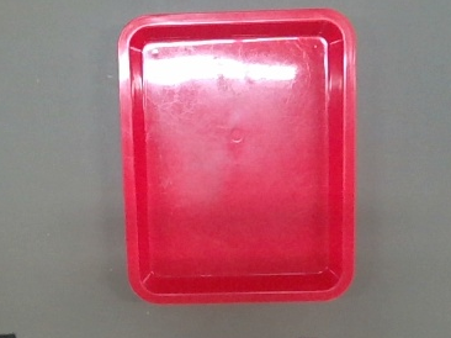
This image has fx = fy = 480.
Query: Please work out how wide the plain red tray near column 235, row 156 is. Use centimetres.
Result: 26.3
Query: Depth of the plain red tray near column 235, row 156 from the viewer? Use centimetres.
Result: 57.1
